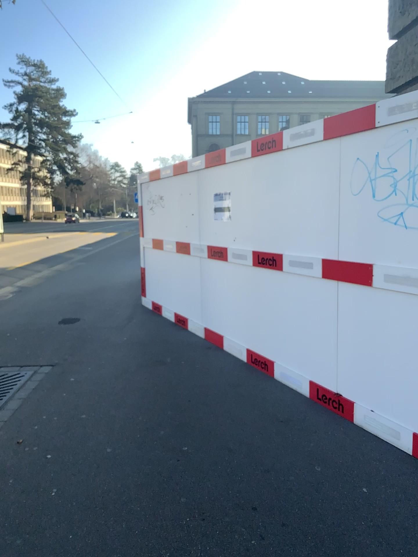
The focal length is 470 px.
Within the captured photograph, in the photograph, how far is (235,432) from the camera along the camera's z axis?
3.14 m

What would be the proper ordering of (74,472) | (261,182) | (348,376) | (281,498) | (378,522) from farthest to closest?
(261,182)
(348,376)
(74,472)
(281,498)
(378,522)

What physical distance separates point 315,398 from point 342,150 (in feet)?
6.10

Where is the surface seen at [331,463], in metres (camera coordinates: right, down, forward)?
(0.72, 1.12, 2.73)

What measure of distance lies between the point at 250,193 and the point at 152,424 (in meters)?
2.25

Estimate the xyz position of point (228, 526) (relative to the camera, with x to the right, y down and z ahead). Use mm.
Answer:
(98, 1212, 2219)

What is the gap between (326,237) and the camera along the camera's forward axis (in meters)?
3.43

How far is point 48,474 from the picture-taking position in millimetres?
2719

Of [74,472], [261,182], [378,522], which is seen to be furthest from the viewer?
[261,182]

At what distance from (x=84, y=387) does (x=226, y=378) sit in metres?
1.24

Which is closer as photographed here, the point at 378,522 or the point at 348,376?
the point at 378,522

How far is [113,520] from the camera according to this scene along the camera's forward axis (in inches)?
90.6

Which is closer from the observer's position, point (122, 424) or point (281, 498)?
point (281, 498)

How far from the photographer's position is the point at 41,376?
14.3 ft

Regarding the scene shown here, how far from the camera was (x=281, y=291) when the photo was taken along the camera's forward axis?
13.2 feet

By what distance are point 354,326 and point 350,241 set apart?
586 millimetres

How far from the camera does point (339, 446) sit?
293 centimetres

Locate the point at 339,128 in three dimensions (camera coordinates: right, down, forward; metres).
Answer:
(0.89, -0.98, 3.16)

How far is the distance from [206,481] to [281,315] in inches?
69.9

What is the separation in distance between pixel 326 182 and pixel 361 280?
2.53 ft

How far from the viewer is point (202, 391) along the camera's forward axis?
389 cm

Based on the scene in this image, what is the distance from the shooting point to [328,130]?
10.6 feet

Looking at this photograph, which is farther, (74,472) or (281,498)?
(74,472)
